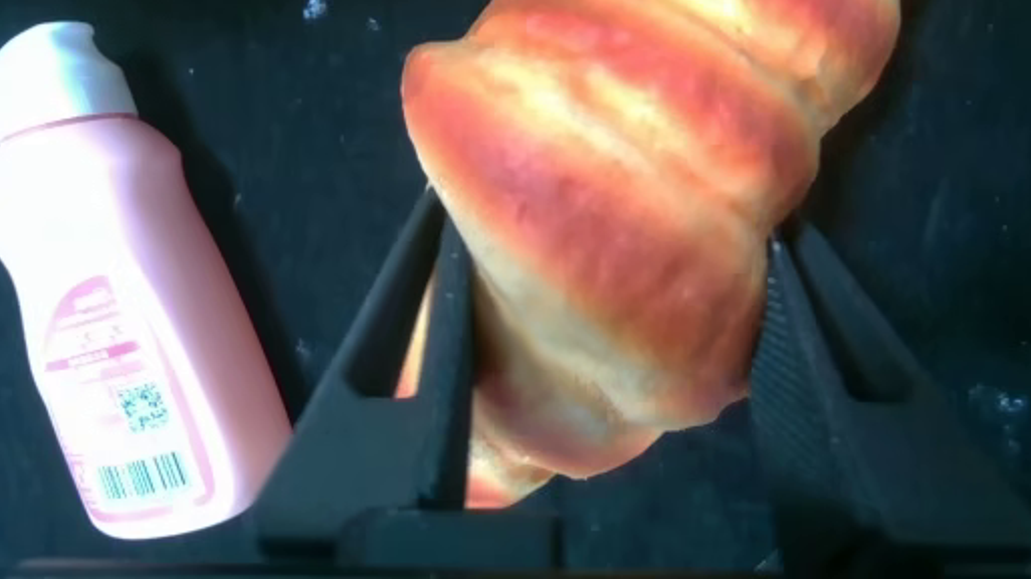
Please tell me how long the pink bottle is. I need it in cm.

11.3 cm

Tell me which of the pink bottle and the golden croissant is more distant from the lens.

the pink bottle

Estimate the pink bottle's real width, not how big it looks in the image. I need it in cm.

4.5 cm

